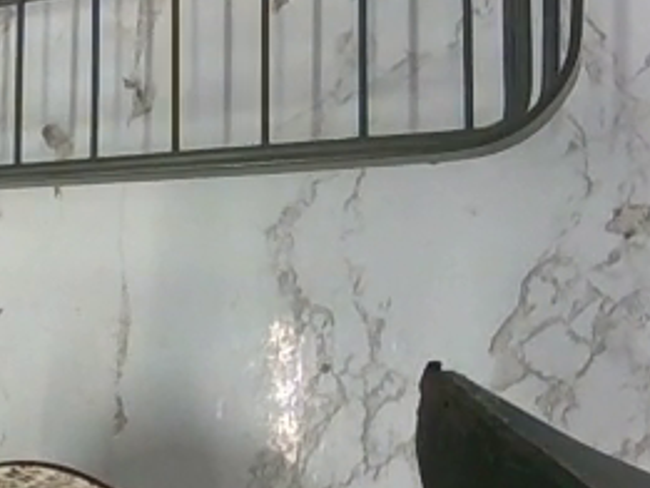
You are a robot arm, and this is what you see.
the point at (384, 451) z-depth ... 0.30 m
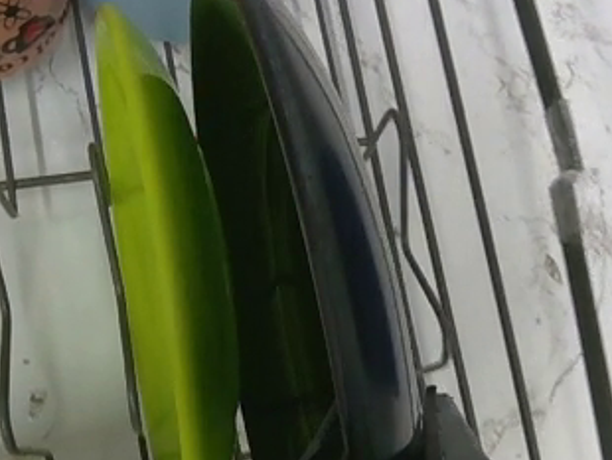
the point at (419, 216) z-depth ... 0.33 m
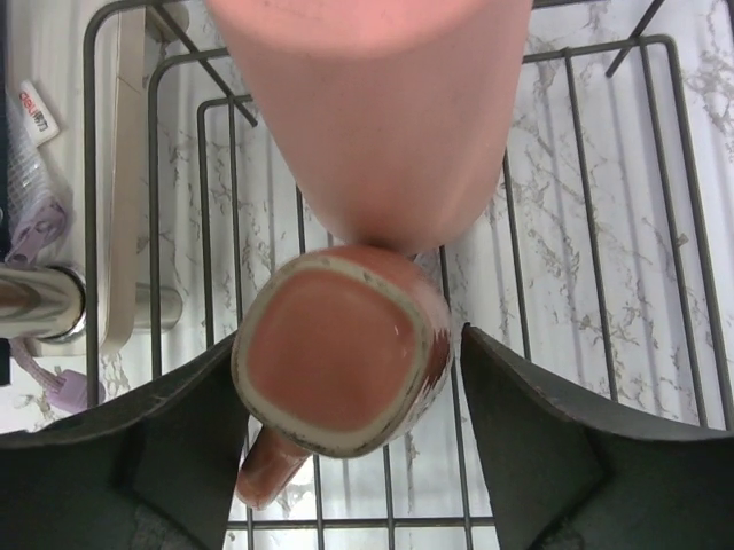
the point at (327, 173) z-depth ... 0.11 m
